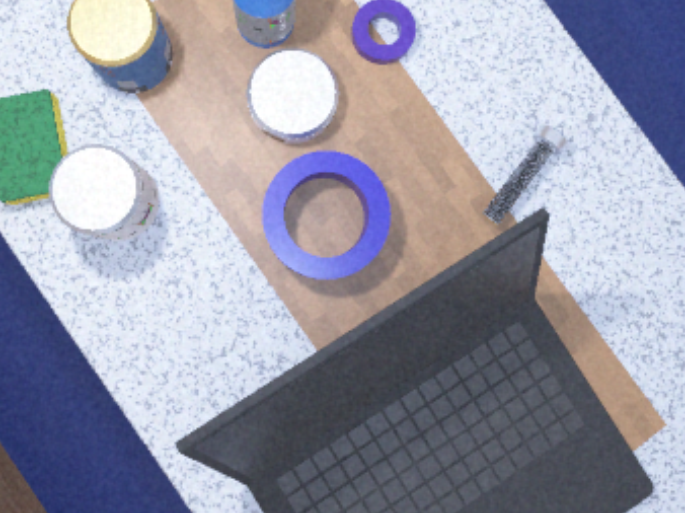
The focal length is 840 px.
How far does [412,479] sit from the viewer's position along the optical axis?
2.561 feet

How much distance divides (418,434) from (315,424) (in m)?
0.11

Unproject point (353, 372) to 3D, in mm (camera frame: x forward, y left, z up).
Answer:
(666, -8, -89)

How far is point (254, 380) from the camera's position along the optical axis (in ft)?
2.58

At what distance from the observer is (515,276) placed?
0.70 metres

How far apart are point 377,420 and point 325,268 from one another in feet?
0.49

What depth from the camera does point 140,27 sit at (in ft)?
2.22

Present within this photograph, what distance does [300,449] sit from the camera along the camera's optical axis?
77.3cm

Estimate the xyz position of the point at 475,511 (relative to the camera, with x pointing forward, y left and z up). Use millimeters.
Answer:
(785, -119, -228)

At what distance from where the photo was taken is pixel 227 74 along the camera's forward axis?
79.1cm

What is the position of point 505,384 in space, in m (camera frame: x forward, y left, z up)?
(0.789, -0.149, -0.116)

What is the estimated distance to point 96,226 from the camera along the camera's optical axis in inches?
26.43

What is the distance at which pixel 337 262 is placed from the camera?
74.5 cm

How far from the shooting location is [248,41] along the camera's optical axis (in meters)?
0.79
